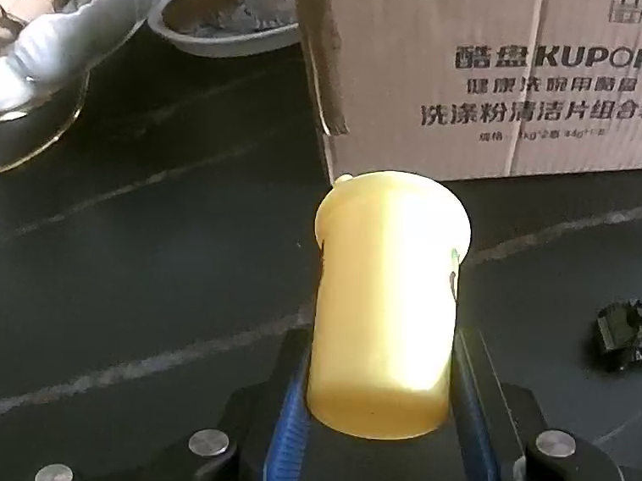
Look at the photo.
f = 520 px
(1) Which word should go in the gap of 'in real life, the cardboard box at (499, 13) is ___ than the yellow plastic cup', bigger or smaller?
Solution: bigger
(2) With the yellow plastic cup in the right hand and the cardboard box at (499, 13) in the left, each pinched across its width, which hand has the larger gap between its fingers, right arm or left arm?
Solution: left arm
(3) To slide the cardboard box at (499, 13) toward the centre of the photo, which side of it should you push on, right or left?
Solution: right
